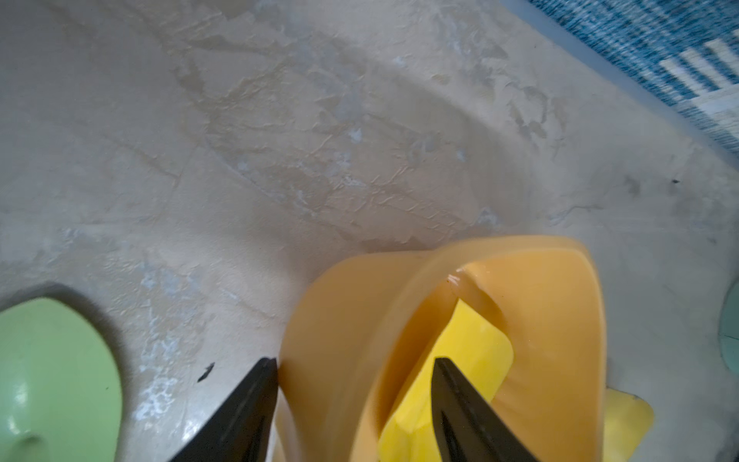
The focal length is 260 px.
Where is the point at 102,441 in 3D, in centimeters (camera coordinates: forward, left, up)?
(12.0, 11.8, -9.5)

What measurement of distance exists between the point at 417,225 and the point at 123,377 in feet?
0.558

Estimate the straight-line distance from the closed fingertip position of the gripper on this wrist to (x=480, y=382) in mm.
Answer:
71

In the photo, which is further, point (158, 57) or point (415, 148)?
point (415, 148)

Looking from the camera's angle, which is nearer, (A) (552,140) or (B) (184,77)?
(B) (184,77)

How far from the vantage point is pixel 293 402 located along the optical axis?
8.0cm

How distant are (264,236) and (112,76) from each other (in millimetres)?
95

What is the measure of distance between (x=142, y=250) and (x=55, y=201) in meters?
0.037

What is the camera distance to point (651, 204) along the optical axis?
0.246 meters

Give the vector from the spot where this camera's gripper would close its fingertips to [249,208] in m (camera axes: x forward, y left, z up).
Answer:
(0.041, 0.057, 0.058)

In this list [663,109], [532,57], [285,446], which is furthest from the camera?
[663,109]

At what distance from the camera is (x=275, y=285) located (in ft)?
0.468

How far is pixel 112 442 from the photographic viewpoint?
121 millimetres

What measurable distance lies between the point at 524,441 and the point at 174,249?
0.206 m

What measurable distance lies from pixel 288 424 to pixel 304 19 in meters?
0.175

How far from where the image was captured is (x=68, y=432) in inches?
4.56

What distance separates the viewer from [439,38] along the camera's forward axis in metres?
0.169

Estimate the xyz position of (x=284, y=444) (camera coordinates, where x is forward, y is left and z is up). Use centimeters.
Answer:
(8.1, 2.3, -6.5)

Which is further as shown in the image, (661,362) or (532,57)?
(661,362)

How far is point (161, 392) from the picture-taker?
0.417ft

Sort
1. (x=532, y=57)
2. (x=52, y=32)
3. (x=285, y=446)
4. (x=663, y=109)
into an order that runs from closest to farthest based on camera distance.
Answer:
(x=285, y=446) < (x=52, y=32) < (x=532, y=57) < (x=663, y=109)

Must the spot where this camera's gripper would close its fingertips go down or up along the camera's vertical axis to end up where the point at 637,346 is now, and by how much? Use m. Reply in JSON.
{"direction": "down", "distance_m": 0.057}

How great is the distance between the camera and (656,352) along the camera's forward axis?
9.90 inches

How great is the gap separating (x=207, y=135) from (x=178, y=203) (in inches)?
1.35

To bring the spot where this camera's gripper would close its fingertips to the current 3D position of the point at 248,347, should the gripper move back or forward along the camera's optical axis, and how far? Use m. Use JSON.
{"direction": "forward", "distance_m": 0.044}

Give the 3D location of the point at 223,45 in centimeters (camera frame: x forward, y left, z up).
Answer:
(13.0, 6.7, 8.4)

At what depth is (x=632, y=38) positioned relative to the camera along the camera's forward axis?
224mm
